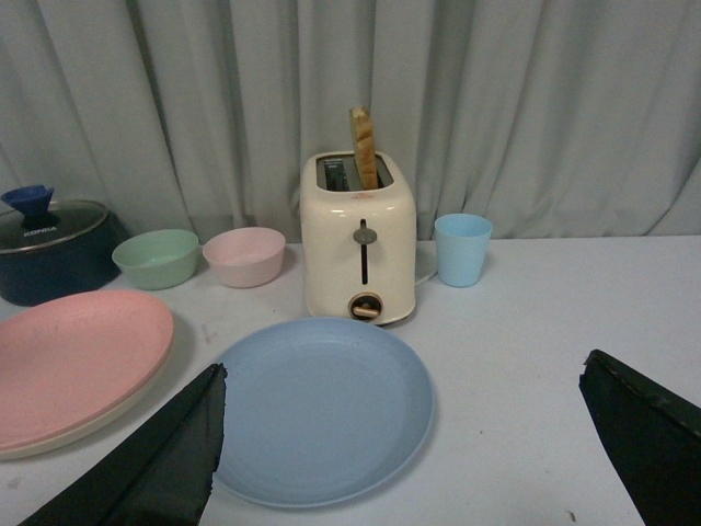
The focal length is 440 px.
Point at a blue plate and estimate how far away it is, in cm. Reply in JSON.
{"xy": [330, 411], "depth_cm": 41.4}
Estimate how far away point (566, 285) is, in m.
0.60
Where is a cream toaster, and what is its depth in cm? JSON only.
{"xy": [358, 232], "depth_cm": 44.4}
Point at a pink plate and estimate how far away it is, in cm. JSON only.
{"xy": [81, 355], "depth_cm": 49.4}
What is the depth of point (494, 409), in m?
0.42
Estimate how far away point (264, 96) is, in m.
0.58
